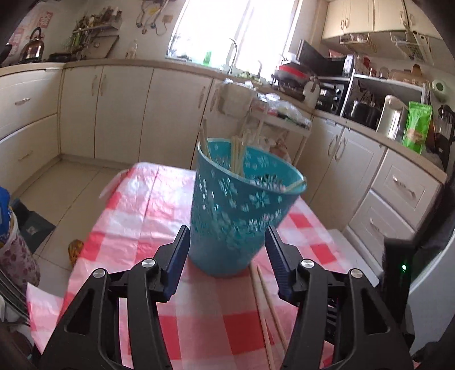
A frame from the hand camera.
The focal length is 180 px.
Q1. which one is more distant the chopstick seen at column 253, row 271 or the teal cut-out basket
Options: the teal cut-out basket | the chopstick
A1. the chopstick

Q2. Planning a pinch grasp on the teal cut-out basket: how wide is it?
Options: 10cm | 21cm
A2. 10cm

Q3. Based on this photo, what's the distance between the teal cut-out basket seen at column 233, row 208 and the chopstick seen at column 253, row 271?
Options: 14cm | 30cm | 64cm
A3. 14cm

